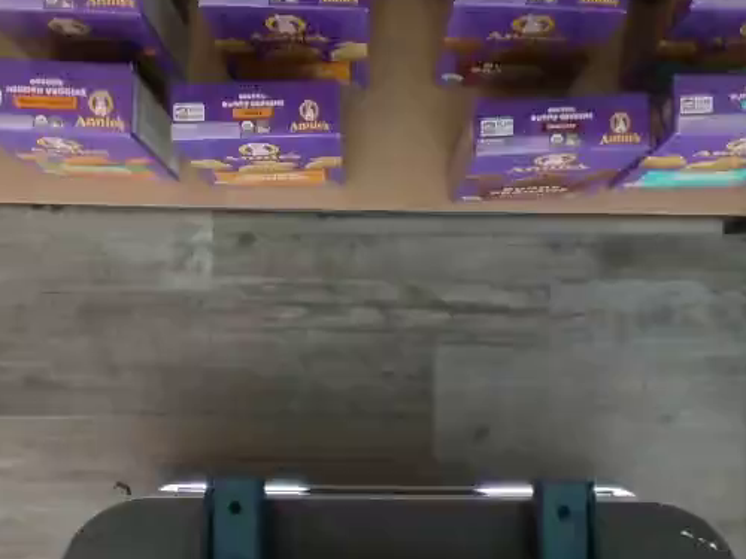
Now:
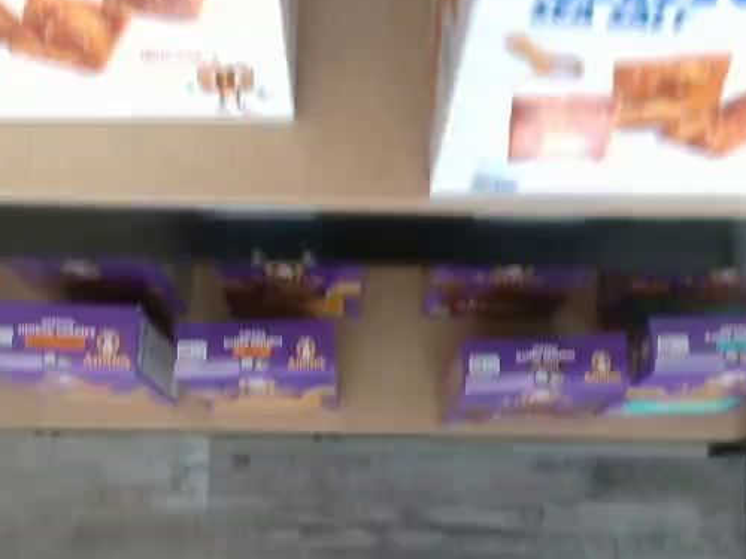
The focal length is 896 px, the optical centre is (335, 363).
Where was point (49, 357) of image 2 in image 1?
[41, 118]
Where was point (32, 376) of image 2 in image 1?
[24, 140]
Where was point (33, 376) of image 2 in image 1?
[26, 140]
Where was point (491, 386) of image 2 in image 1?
[503, 152]
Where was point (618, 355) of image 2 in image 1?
[638, 117]
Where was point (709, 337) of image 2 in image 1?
[735, 97]
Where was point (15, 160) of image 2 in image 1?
out of view
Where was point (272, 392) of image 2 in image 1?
[275, 162]
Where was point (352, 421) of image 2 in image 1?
[359, 196]
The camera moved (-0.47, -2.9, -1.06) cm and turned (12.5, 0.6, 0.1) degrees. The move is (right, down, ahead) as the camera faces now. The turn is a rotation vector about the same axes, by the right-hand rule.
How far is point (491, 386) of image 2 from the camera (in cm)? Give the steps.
Match in image 1: (503, 152)
Lens distortion: small
Without the rotation = (503, 152) rotated by (-12.5, -0.6, -0.1) degrees = (489, 351)
Parallax in y = 351 - 386 = -35 px
Pixels from centre = 351 - 363 = -12 px
Depth = (focal length * move down - pixels from centre * move ahead) / parallax = (896 * (-2.9) - (-12) * (-1.06)) / (-35) = (-2598.4 - 12.72) / (-35) = -2611.12 / (-35) = 74.6 cm
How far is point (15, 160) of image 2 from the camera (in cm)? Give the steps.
Match in image 1: out of view, so can't triangulate
Depth ≈ 31.3 cm
